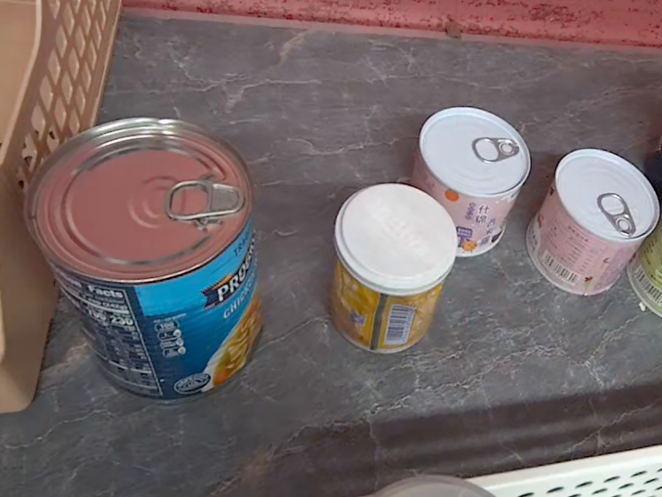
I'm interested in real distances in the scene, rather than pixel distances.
Q1. how far between point <596, 449> and point <100, 392>
A1. 27.6 cm.

Q2. what is distance of point <596, 449> to the camera
A2. 33.6 cm.

Q3. what is distance between point <512, 480> and point <611, 434>
A3. 13.5 cm.

Q4. Let me check the distance from point <502, 289> to point <116, 180>.
A4. 23.7 cm.

Q5. How much further from the lens than point <116, 180> is point <611, 434>?
A5. 4.8 cm.

Q6. the depth at point <502, 289>?
A6. 39.7 cm.

Q7. Tell me the distance from the viewpoint to point <512, 480>.
A7. 24.6 cm.

Q8. i need the depth for point <83, 317>
A8. 29.9 cm.

